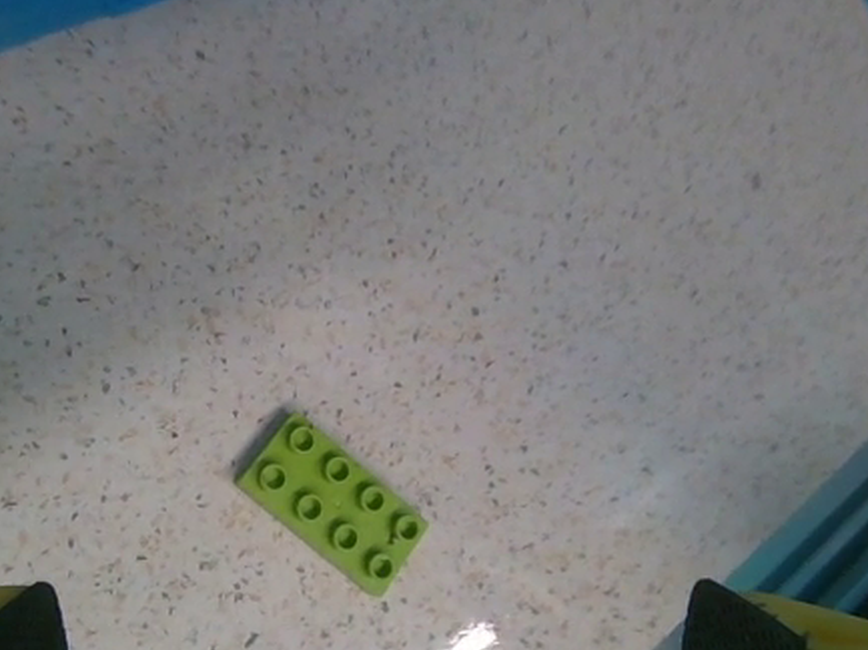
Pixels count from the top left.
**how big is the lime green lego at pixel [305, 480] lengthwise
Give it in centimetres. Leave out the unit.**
6.2

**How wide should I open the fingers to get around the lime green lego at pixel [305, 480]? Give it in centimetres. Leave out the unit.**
3.1

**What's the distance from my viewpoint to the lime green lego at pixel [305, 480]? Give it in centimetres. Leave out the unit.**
26.4

